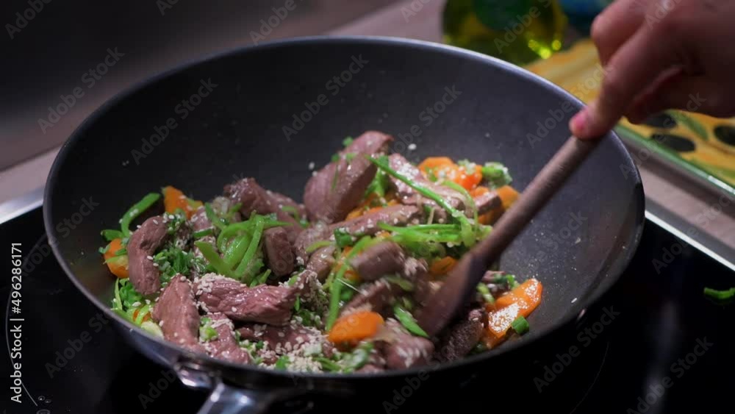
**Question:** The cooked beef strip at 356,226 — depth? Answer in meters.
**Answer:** 0.524m

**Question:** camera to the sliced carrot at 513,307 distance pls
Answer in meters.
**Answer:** 0.502m

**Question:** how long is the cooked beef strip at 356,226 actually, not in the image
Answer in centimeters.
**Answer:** 6.9cm

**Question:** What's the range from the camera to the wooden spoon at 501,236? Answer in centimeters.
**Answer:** 46.0cm

